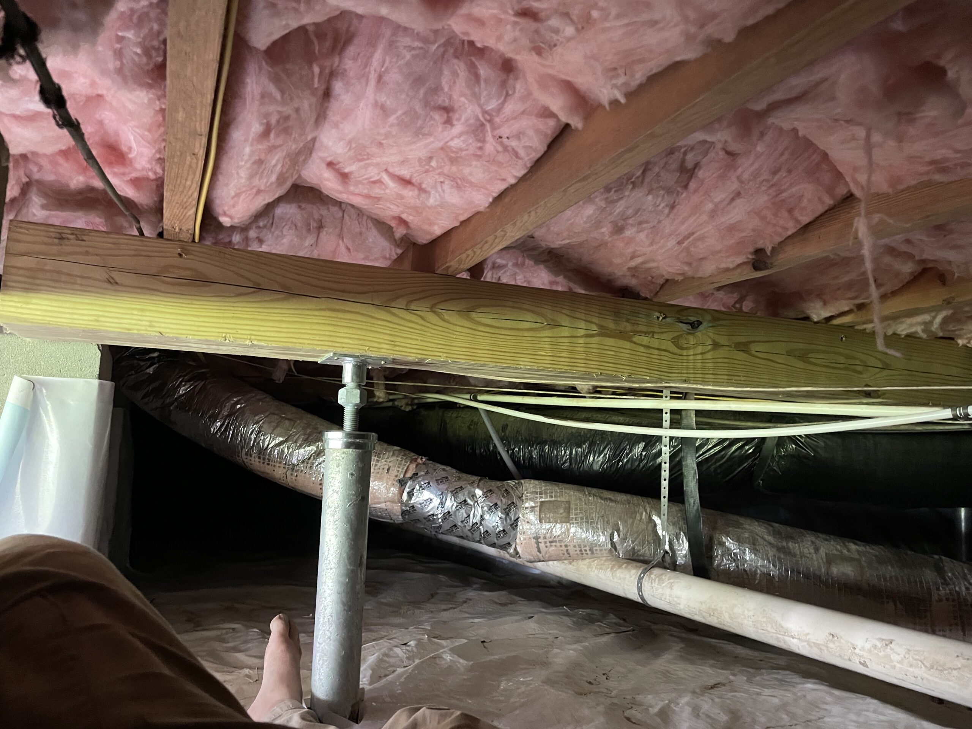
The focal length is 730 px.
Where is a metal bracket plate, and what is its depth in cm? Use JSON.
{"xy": [344, 357], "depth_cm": 96.8}
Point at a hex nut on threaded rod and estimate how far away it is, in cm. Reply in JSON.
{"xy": [352, 391], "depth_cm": 104.7}
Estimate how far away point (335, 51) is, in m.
0.74
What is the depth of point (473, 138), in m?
0.80
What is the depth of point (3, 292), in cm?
81.9
